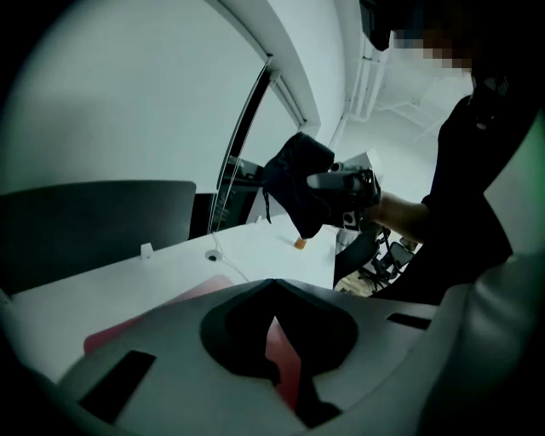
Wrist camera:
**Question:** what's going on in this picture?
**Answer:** a wide-angle view over a gripper's dark jaws shows a person in black on the right, with a gripper-like device and a dark item held above a white table.

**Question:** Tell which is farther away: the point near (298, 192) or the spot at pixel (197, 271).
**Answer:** It's the spot at pixel (197, 271).

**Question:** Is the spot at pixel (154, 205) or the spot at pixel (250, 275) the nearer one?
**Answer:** The closer one is the spot at pixel (154, 205).

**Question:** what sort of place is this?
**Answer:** it looks like an indoor workspace or office with white walls.

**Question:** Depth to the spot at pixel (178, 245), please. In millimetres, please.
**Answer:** 407 mm from the camera.

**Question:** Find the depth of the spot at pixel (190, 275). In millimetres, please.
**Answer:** 334 mm from the camera.

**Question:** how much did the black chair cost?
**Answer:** can't tell from the photo

